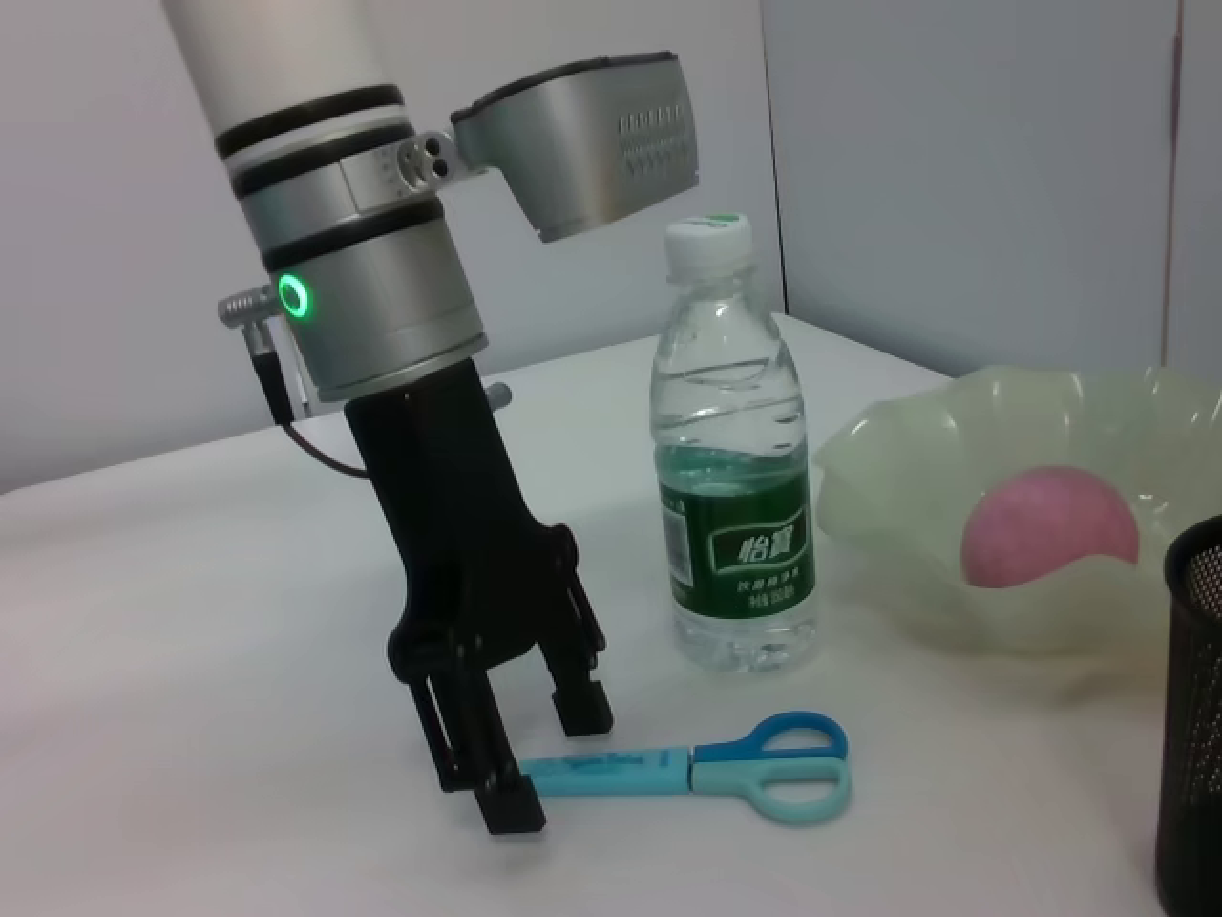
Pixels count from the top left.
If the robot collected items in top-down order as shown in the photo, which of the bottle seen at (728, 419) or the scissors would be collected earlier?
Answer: the bottle
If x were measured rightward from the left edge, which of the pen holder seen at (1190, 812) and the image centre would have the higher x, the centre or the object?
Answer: the object
